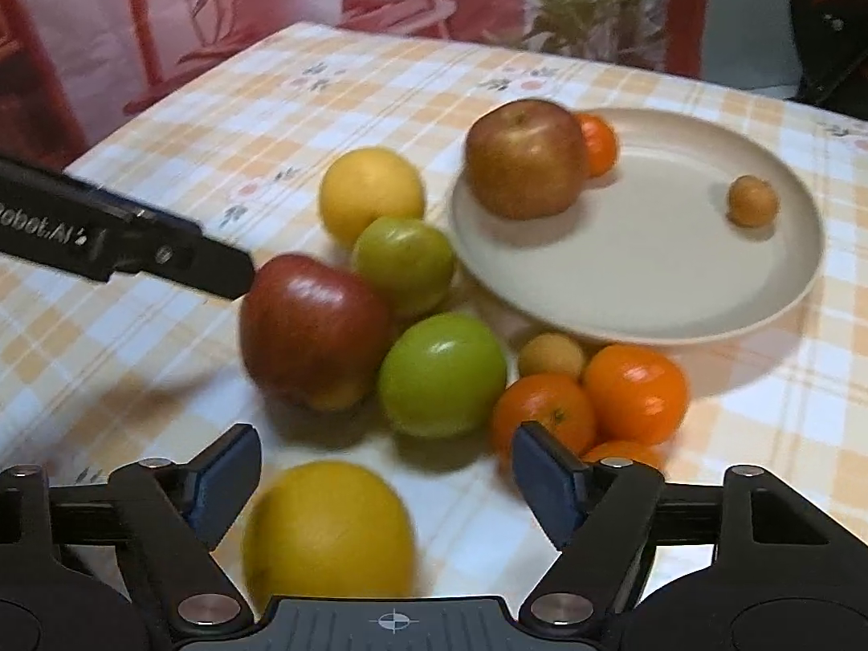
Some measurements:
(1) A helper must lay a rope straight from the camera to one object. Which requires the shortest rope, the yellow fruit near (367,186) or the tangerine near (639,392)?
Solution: the tangerine
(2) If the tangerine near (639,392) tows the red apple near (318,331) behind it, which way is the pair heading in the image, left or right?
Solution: right
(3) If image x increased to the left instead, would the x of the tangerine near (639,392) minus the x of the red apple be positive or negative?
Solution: negative
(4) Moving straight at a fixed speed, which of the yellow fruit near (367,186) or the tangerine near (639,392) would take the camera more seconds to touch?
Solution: the yellow fruit
